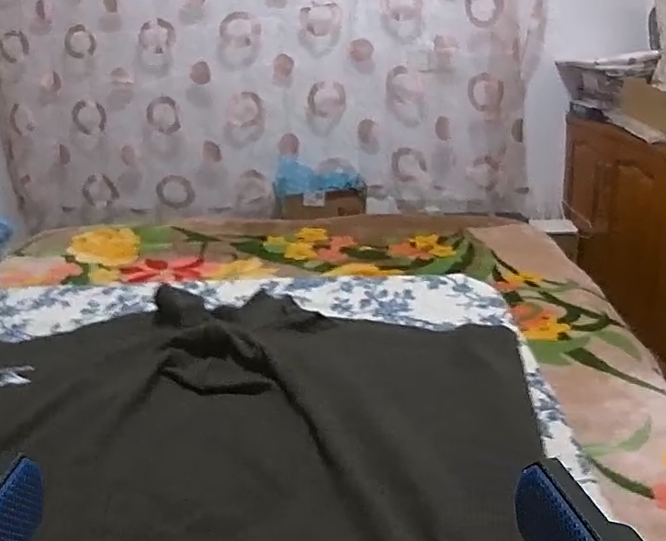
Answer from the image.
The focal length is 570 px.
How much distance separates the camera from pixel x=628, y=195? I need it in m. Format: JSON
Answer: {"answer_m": 1.72}
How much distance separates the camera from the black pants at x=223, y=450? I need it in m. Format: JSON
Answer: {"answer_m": 0.30}
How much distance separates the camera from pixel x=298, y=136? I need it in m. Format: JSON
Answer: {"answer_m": 2.20}
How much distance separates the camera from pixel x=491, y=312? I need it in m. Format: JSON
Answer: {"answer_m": 0.46}
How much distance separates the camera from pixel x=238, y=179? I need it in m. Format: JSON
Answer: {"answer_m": 2.25}
